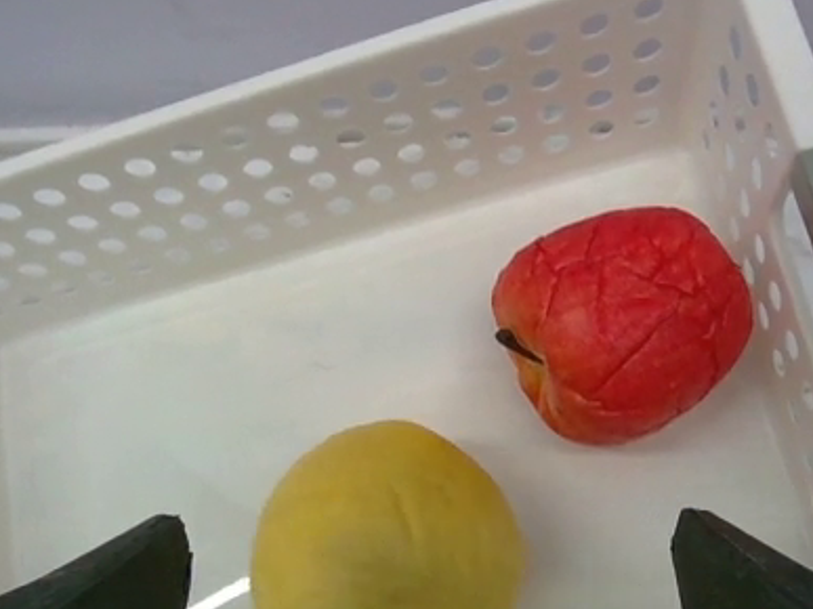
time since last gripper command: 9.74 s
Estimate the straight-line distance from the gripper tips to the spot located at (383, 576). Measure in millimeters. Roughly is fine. 61 mm
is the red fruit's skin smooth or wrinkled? wrinkled
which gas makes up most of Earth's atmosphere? nitrogen
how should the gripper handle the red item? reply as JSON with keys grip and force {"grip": "close around the widest part of the body, not the stem", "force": "gentle"}
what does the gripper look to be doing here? reaching for the yellow round object
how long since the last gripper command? 9.74 s
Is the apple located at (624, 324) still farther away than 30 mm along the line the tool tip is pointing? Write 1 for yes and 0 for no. 1
